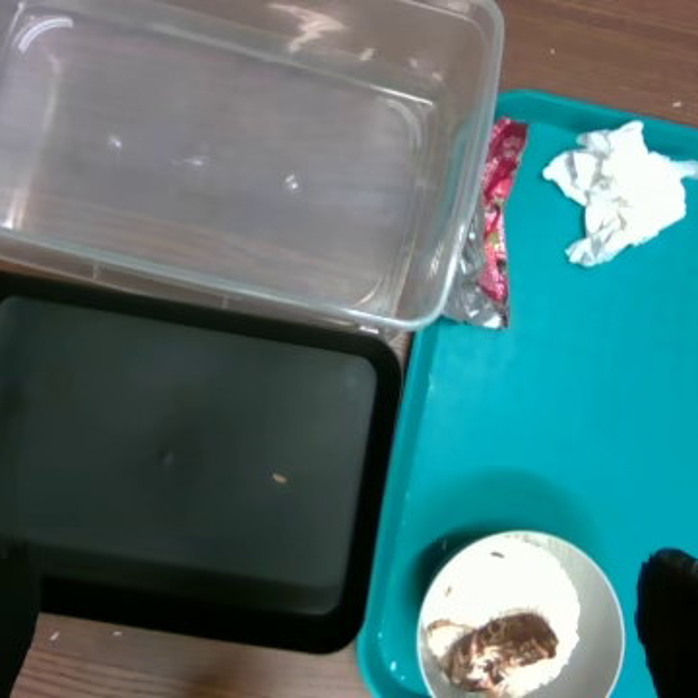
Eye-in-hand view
If a hand at the photo's centre reaches for the white tissue, does it go right or left?
Right
Pulling the white tissue toward the side edge of the photo it's closest to: left or right?
Right
If air were blown at the black tray at [152, 437] from the photo's middle outward, which way would the black tray at [152, 437] be pushed, right or left?
Left
